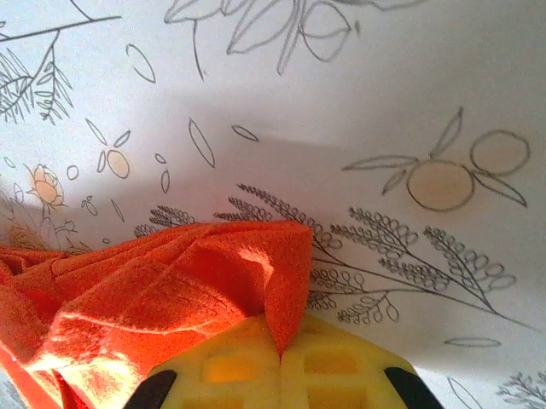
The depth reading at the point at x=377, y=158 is 66 mm.
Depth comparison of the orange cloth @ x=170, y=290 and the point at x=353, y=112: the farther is the orange cloth @ x=170, y=290.
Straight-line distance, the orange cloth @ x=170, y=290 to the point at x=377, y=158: 60 mm.
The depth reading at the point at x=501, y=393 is 77 mm.
